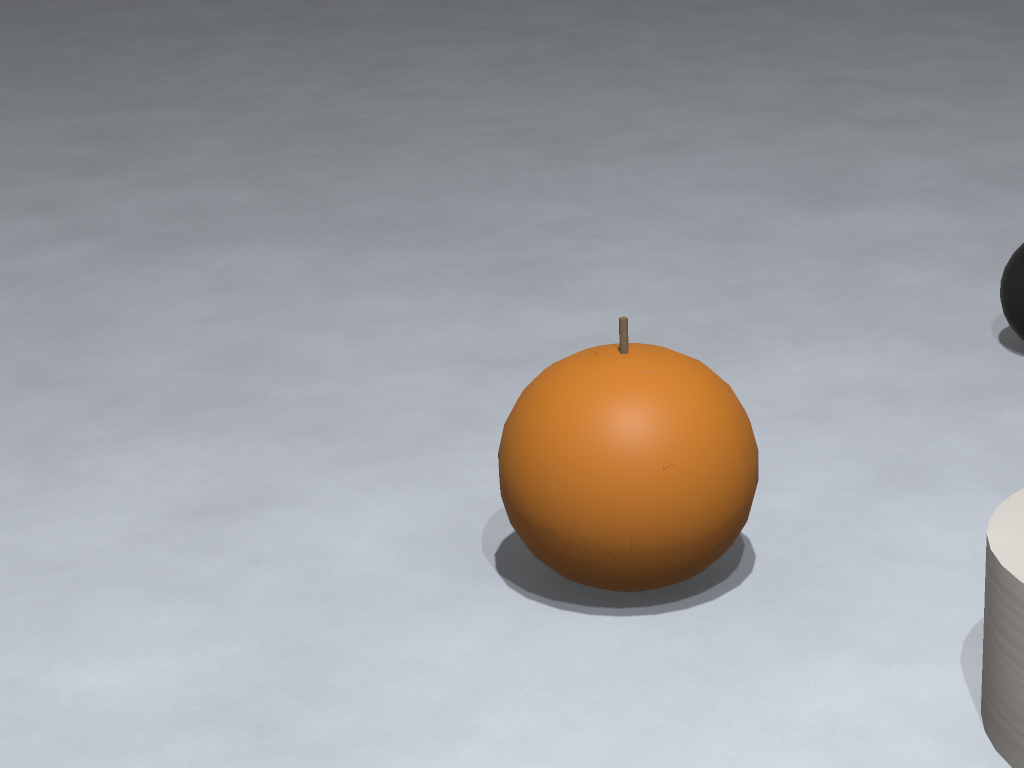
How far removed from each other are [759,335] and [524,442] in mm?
263

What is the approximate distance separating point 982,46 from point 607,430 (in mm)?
952

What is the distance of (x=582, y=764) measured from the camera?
1.557 ft

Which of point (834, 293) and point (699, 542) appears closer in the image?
point (699, 542)

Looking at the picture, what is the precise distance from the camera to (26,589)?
58.7 centimetres

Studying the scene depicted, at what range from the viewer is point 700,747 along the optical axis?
48.0 centimetres

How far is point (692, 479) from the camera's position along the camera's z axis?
1.743ft

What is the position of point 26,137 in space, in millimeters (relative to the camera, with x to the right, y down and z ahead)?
(-306, -155, 1247)

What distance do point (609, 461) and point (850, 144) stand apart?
627 millimetres

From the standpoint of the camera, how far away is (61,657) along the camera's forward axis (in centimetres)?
54.3

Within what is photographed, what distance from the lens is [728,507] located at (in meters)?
0.54

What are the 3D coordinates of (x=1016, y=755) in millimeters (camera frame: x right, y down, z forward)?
(117, 86, 461)

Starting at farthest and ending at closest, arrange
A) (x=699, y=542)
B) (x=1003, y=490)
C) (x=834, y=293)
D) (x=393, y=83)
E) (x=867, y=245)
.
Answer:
(x=393, y=83), (x=867, y=245), (x=834, y=293), (x=1003, y=490), (x=699, y=542)

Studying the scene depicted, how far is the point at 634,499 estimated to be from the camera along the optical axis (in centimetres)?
52.9

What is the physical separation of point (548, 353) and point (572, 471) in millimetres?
249

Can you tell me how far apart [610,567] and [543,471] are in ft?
0.11

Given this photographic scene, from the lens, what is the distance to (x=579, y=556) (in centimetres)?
54.0

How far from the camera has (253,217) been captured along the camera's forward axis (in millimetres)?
1016

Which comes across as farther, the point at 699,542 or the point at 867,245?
the point at 867,245

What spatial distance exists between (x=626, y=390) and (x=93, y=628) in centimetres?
16.5

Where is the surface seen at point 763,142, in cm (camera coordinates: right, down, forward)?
(14.3, -13.8, 112.9)

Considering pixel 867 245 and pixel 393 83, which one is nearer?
pixel 867 245

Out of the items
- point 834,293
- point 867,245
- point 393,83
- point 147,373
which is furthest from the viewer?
point 393,83
